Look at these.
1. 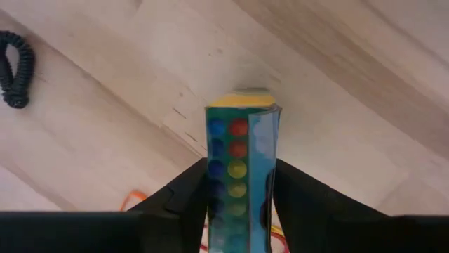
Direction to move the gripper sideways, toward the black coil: left.
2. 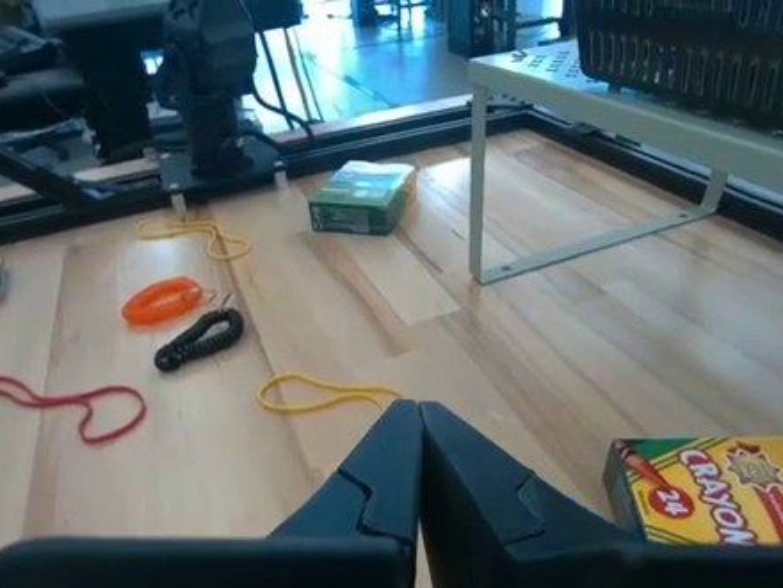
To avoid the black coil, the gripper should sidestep right.
